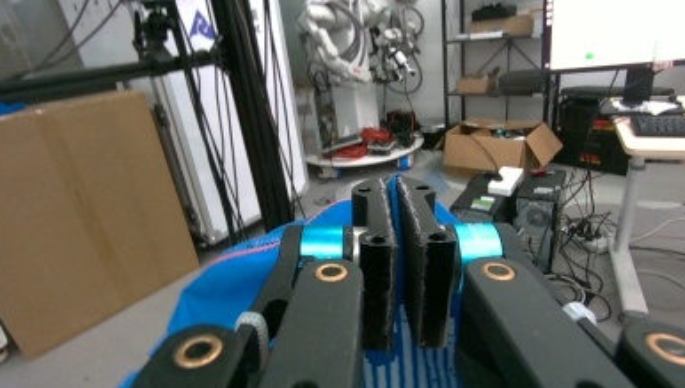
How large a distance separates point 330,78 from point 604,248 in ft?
6.547

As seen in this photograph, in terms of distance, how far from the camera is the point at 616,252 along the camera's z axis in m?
1.497

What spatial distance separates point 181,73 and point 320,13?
126.3cm

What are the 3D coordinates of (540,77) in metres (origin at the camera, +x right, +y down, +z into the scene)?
(1.270, -0.752, 2.445)

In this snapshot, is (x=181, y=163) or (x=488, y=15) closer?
(x=181, y=163)

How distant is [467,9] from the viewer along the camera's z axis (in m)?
2.781

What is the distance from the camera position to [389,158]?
2.762 metres

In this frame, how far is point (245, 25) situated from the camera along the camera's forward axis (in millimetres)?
1090

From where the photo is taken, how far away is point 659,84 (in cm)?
212.6

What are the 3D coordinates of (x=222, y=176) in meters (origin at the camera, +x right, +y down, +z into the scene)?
(-0.345, -0.051, 1.121)

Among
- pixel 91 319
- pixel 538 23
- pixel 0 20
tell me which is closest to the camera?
pixel 91 319

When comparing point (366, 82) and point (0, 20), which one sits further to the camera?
point (366, 82)

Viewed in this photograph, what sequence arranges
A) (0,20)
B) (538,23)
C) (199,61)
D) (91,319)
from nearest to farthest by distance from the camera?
(199,61), (91,319), (0,20), (538,23)

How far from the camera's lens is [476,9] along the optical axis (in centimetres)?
269.0

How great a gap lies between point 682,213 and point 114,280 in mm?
2646

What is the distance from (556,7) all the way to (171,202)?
1716 millimetres

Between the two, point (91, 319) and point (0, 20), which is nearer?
point (91, 319)

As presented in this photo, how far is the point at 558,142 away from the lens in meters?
2.431

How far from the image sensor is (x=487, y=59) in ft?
9.444

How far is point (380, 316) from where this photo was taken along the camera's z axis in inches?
3.32

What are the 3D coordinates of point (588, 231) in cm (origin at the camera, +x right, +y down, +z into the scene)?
(111.6, 16.9, 172.0)

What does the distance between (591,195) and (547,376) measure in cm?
244.2

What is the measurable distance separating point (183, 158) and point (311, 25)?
133.3 cm
